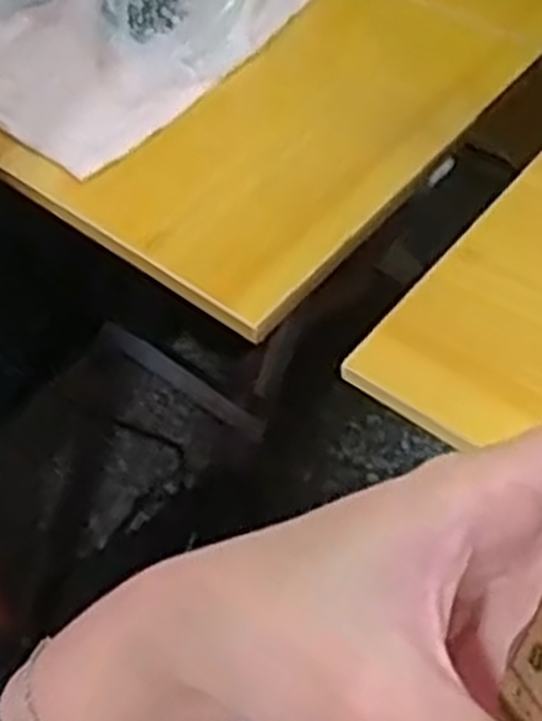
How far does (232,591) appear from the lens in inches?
9.51

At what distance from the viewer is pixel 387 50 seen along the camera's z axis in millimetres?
682

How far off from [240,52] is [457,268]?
0.859 ft

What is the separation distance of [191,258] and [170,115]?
5.33 inches

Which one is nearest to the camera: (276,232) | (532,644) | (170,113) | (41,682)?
(532,644)

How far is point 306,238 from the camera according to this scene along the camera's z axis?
57.9 cm

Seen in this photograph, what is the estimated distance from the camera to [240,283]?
0.56 meters

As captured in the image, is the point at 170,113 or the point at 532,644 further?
the point at 170,113

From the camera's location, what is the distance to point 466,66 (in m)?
0.67

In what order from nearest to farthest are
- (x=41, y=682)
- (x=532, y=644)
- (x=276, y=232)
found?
(x=532, y=644) → (x=41, y=682) → (x=276, y=232)

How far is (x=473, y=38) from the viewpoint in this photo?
2.256ft

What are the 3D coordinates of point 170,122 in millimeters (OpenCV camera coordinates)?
(-66, -156, 647)

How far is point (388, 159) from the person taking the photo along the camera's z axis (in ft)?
2.02

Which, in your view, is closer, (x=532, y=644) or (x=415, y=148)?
(x=532, y=644)

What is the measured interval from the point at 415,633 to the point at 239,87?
510 millimetres

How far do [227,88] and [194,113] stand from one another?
0.03 meters

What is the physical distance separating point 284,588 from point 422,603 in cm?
3.1

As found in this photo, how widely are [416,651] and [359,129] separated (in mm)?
465

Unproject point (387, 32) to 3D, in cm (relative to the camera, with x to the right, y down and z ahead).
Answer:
(8.3, -23.2, 69.4)

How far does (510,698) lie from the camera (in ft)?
0.75

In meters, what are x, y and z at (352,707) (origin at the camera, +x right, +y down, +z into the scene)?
(0.016, 0.069, 0.212)

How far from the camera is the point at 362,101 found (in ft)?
2.13
